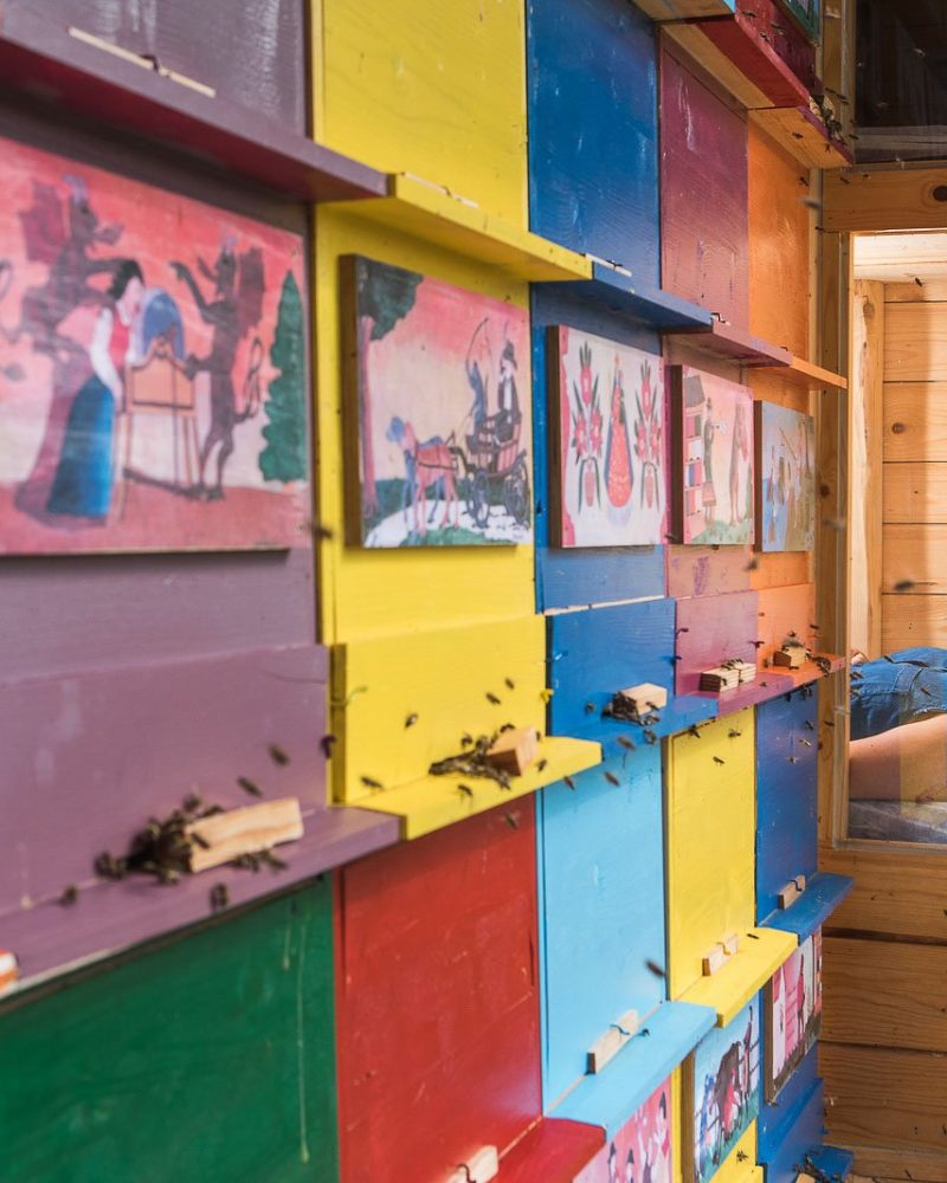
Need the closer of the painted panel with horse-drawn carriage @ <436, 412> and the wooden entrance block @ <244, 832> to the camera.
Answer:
wooden entrance block
